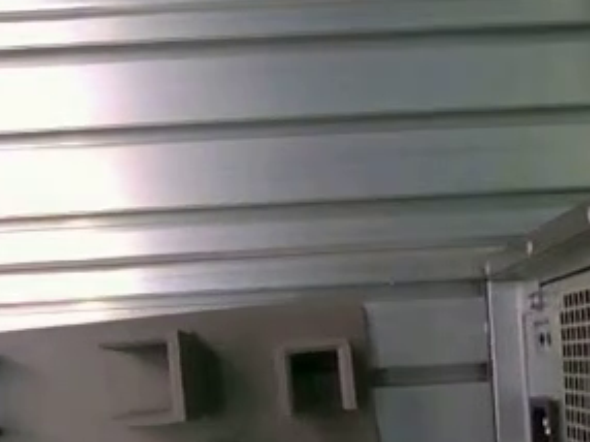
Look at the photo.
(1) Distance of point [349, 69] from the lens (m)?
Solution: 0.40
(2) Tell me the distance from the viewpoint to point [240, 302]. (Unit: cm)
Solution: 38
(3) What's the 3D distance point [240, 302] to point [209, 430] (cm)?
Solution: 6
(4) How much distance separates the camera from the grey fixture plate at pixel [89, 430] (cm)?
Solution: 36
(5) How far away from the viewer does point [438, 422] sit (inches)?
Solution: 14
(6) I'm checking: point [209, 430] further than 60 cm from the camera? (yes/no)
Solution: no
